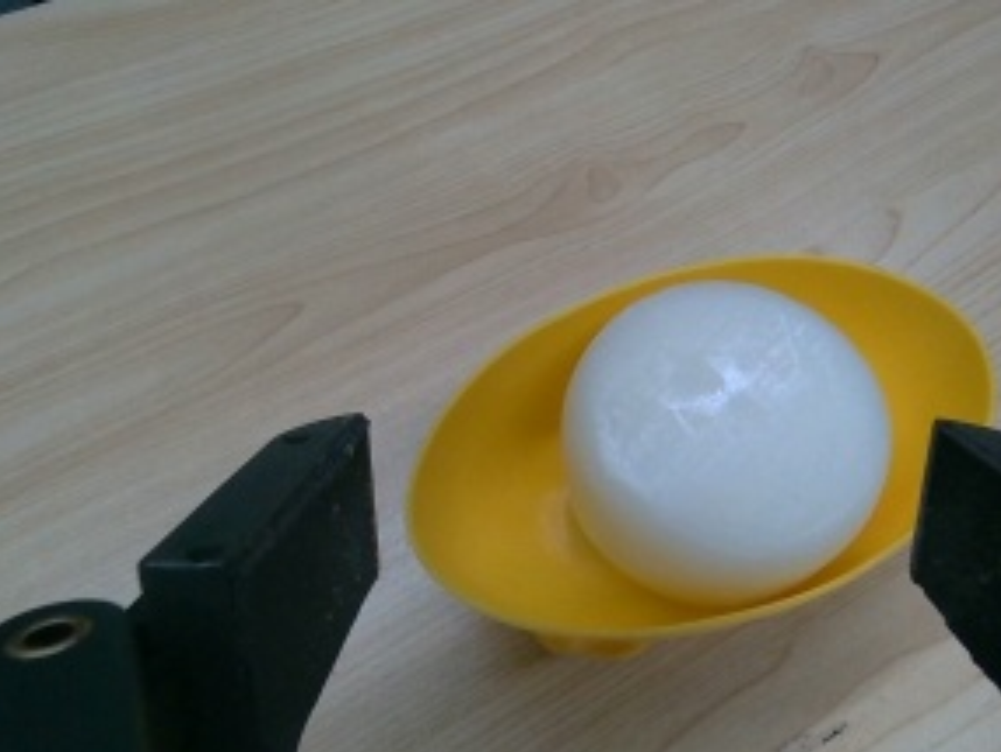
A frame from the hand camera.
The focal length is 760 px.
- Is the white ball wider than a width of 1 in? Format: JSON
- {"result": true}
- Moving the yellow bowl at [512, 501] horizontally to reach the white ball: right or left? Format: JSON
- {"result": "right"}
